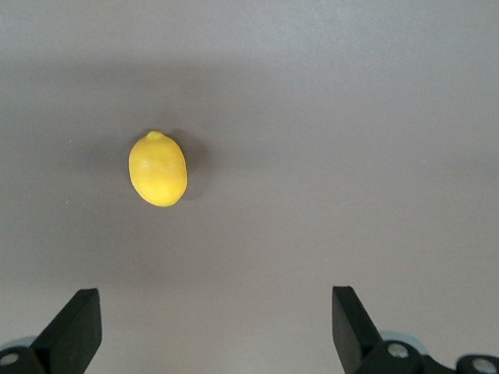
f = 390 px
how do i move the hand so it points straight at the lemon, left/right and up/down
In m, please.
Left 0.082 m, up 0.015 m.
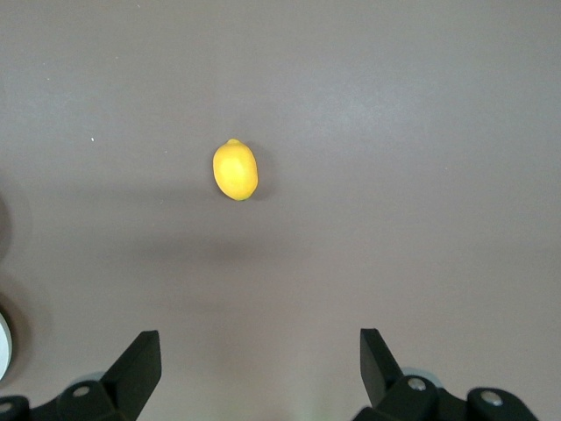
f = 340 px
how do i move the hand so it points straight at the lemon, left/right and up/down
In m, please.
Left 0.055 m, up 0.087 m.
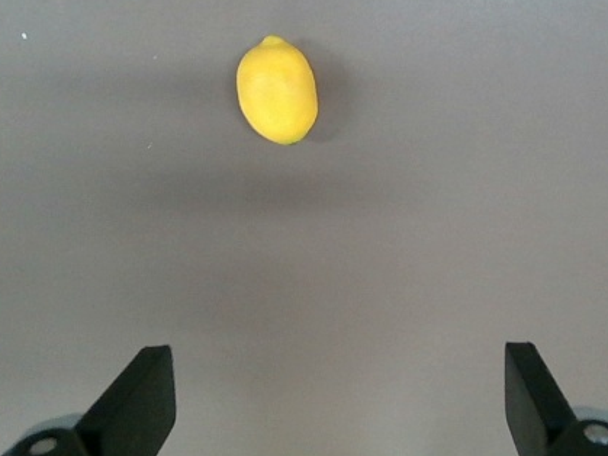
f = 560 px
how do i move the hand so it points straight at the lemon, left/right and up/down
In m, please.
Left 0.065 m, up 0.068 m.
